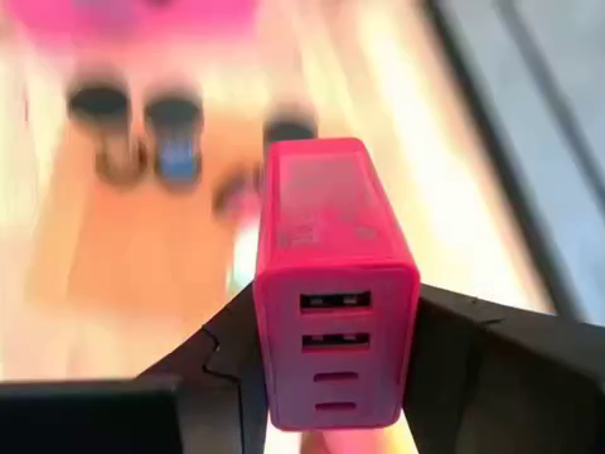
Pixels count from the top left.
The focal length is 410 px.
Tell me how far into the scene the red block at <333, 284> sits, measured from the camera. The red block at <333, 284> sits about 7.1 centimetres away.
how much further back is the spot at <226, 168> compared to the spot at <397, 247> Around 34.5 centimetres, I think.
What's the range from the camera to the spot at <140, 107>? 41.6 centimetres or so.
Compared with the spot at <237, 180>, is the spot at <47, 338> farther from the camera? No.
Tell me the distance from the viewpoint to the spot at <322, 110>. Close to 47.2 centimetres.
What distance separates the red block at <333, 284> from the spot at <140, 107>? Best guess: 40.9 centimetres.
